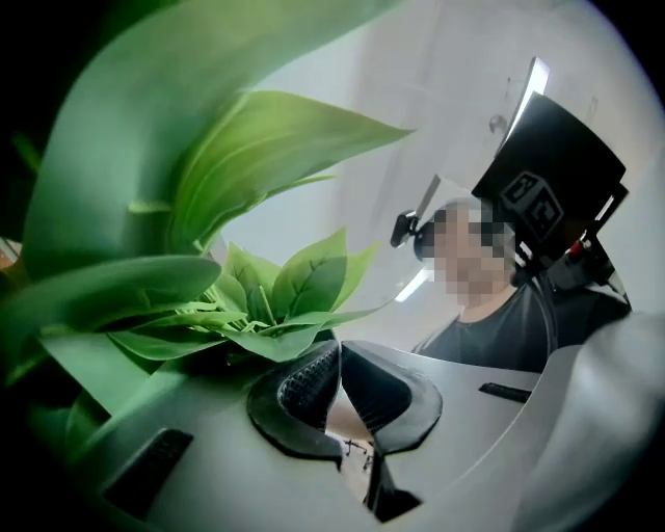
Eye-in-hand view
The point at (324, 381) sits 3.3 inches from the camera.
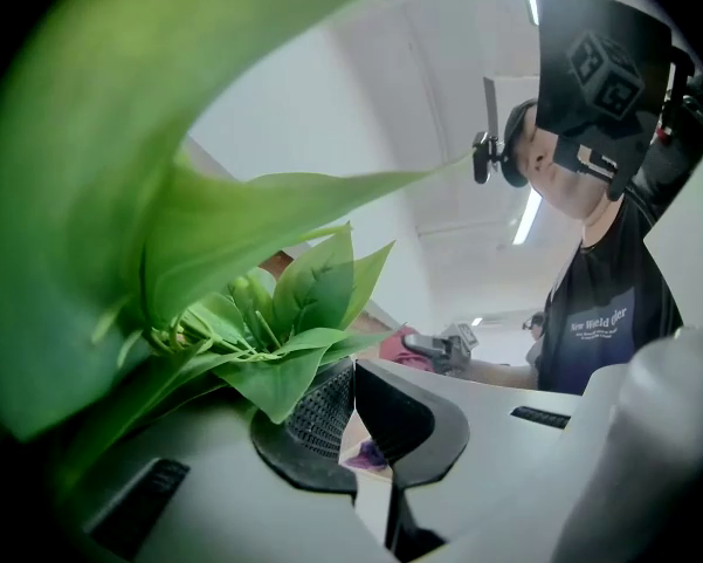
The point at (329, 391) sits 3.1 inches from the camera.
